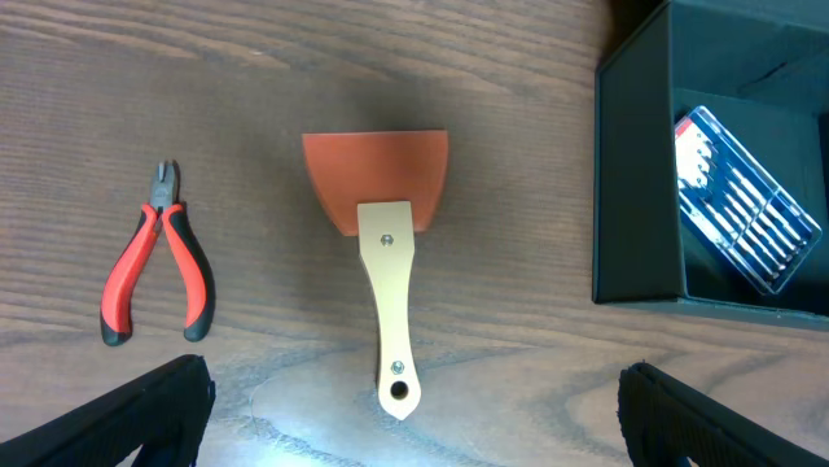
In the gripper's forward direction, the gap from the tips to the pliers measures 159 mm.
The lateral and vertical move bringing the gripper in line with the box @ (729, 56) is 217 mm to the right and 56 mm up.
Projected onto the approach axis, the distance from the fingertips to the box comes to 244 mm.
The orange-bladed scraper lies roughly 195 mm from the fingertips.
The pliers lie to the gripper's left.
